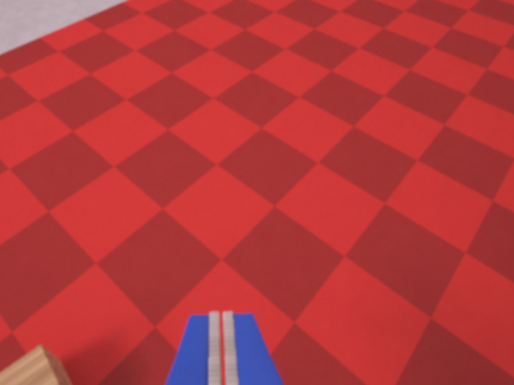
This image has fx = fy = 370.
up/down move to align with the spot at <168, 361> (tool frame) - down: 3 inches
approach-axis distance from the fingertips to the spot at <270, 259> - 4 inches
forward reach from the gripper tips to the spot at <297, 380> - 2 inches
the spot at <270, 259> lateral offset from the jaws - right: 1 inch
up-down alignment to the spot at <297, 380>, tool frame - down: 3 inches
